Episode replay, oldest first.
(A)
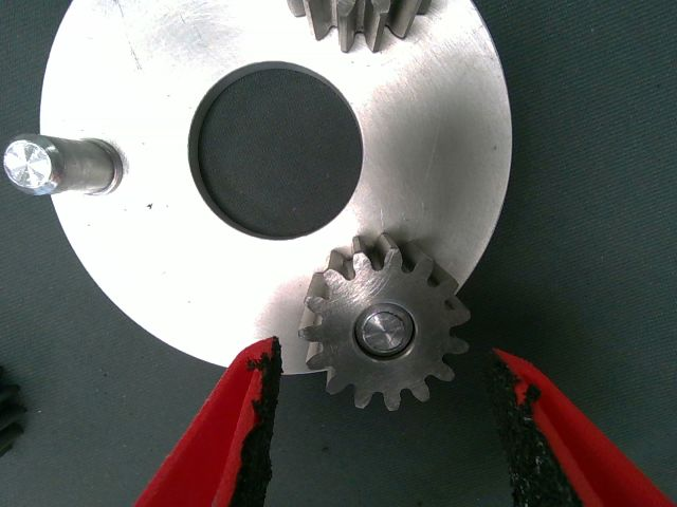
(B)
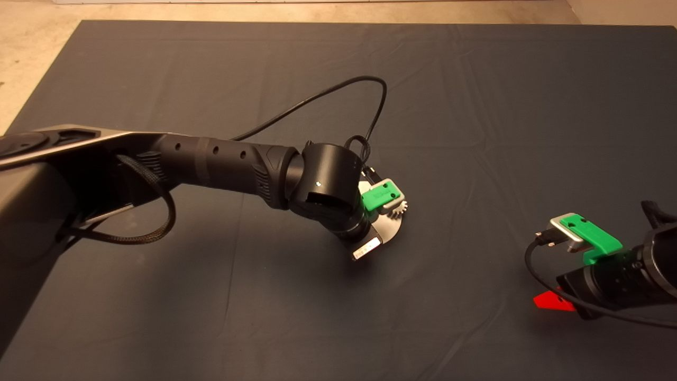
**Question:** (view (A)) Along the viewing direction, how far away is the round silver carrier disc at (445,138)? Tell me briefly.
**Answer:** Approximately 0.116 meters.

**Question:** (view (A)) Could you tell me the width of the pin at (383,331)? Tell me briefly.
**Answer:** About 0.014 meters across.

